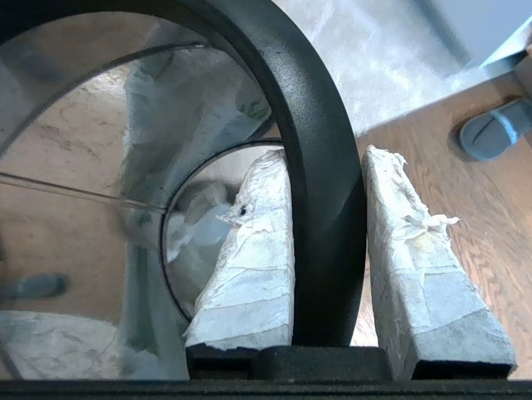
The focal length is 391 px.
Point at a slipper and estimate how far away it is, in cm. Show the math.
Location: (497, 137)
Opposite edges: (490, 110), (507, 148)
Span in the image = √((507 − 490)² + (148 − 110)²) = 42 px
Real span ≈ 10.2 cm
Distance = focal length × real span ÷ span in the image = 391 × 10.2 ÷ 42 = 95.0 cm
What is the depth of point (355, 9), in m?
1.08
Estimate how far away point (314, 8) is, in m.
1.06
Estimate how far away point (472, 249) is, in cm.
89.2
